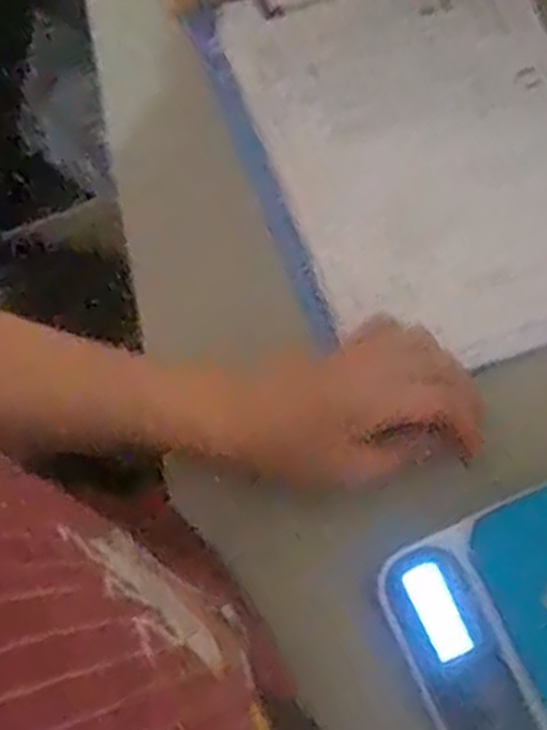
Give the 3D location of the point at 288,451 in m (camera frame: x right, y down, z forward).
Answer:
(0.008, 0.048, 0.504)

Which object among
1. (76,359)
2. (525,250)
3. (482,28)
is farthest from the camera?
(482,28)

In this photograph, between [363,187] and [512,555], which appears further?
[363,187]

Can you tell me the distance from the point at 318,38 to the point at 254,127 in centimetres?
8.8

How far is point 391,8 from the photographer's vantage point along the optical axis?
647mm

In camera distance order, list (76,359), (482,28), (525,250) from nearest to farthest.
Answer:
(76,359), (525,250), (482,28)

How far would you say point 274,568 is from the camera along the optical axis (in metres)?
0.503

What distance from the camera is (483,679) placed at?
0.484m

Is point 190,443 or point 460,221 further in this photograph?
point 460,221

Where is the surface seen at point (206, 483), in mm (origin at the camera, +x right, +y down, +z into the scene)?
(-36, 65, 495)

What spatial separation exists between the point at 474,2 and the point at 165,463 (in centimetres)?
38.6

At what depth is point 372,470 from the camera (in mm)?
508

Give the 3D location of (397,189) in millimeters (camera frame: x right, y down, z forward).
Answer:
(81, -112, 593)

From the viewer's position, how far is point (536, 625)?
0.484m

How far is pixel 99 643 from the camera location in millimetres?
253

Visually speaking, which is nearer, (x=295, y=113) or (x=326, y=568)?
(x=326, y=568)

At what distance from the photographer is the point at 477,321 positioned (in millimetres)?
563

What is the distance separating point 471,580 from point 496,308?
173mm

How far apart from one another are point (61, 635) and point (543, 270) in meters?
0.418

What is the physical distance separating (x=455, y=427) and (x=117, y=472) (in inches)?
7.33

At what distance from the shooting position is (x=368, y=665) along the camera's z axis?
0.494 m

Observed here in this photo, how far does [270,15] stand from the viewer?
646 millimetres

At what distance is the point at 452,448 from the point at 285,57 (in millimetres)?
298
